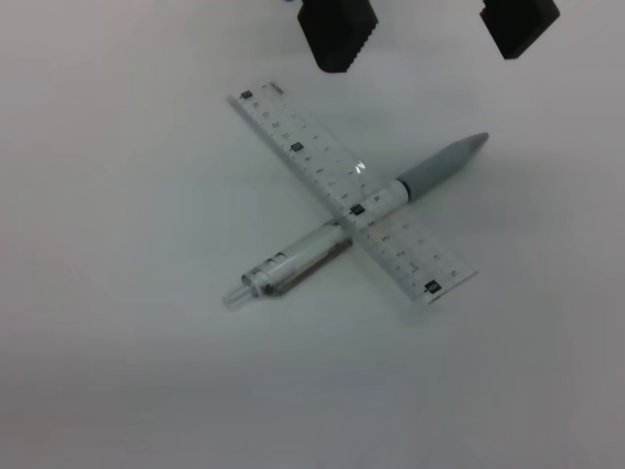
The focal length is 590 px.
Input: Depth estimate for point <493, 69>, please. Report lengths in cm.
Output: The picture puts point <493, 69> at a depth of 32.3 centimetres.
Input: How far away does point <347, 288> sit from the point where this was shot? Report lengths in cm.
Output: The camera is separated from point <347, 288> by 25.0 centimetres.
Input: What's the depth to point <497, 239>? Report lengths in cm.
Output: The estimated depth of point <497, 239> from the camera is 26.3 centimetres.
Input: What's the camera depth reading for point <265, 424>? Report lengths in cm.
Output: The depth of point <265, 424> is 21.8 centimetres.
